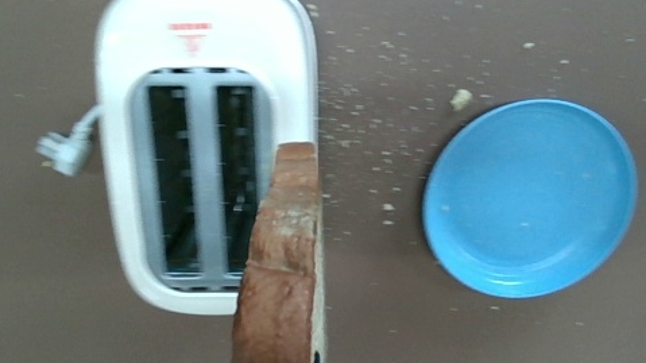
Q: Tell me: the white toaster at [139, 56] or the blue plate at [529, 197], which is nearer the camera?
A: It looks like the white toaster is nearer.
